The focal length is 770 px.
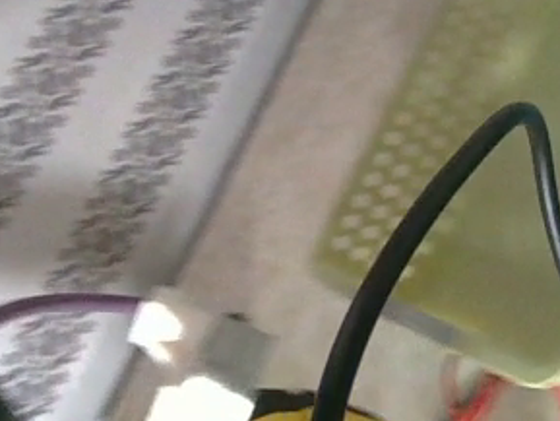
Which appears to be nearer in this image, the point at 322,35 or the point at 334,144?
the point at 334,144

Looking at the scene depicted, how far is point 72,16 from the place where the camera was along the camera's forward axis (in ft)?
2.589

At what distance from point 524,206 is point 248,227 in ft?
1.078

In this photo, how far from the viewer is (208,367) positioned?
0.270 m

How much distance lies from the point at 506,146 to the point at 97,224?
0.481 metres

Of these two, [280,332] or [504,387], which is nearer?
[504,387]

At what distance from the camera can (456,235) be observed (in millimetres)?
497

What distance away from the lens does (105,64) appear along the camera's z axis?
812mm

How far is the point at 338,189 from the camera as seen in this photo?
64.2 cm

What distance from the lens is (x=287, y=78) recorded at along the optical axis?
32.27 inches

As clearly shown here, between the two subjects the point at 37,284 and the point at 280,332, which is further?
the point at 37,284

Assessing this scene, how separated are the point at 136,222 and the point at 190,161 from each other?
9.1 centimetres

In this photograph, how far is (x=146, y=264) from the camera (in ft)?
2.813

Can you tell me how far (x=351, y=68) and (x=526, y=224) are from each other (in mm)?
312

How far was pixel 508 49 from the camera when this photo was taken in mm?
509

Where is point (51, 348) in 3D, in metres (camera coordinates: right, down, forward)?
(-0.240, 0.144, 0.817)

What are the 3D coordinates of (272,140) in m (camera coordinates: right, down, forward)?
(-0.008, -0.072, 0.782)

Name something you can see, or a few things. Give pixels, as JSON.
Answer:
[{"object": "black cable", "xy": [361, 311]}]
